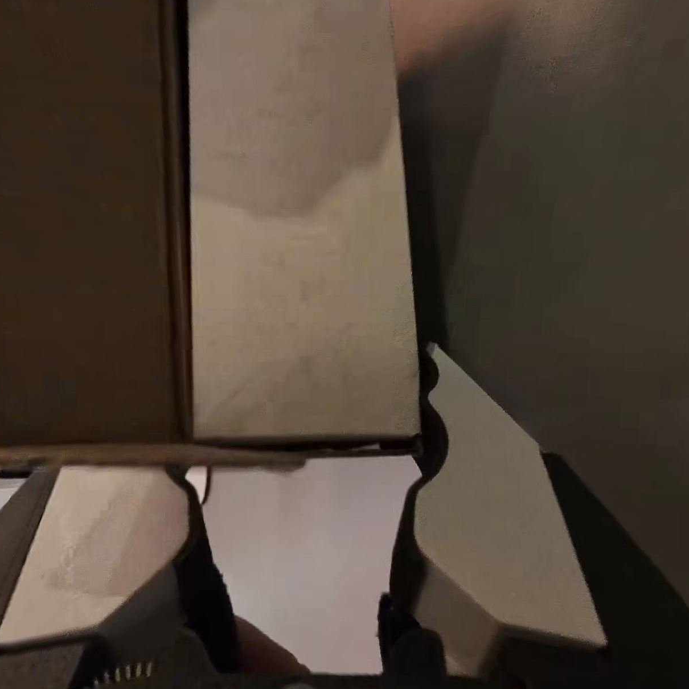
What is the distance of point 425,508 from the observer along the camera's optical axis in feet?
0.252

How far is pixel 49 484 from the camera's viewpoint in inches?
2.98

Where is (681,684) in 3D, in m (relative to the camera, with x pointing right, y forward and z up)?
(0.040, 0.055, -0.041)

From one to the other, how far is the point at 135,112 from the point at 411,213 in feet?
0.338

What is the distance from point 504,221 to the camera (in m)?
0.135

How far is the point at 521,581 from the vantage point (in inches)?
2.58

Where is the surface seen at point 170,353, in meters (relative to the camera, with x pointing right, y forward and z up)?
(-0.031, 0.078, -0.002)

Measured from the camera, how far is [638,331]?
0.339ft

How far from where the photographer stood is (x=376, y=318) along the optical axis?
10.0 centimetres

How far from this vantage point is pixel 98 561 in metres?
0.063

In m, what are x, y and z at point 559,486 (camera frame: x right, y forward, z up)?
(0.038, 0.084, -0.026)

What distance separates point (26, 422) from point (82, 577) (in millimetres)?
24

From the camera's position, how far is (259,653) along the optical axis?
9.3cm

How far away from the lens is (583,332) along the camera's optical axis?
0.113m
